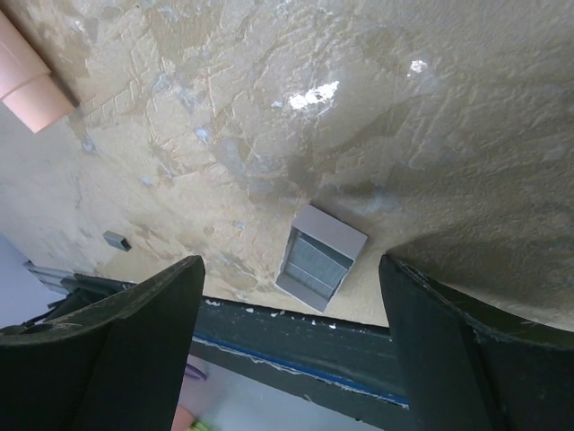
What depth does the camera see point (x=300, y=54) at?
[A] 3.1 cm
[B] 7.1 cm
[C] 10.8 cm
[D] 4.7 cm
C
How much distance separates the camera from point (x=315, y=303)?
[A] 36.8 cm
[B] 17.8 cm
B
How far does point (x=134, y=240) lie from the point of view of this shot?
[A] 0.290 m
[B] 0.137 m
A
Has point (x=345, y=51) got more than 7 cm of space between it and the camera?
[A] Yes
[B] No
A
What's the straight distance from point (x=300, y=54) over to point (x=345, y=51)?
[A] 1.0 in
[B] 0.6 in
B
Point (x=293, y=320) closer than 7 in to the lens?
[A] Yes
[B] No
B
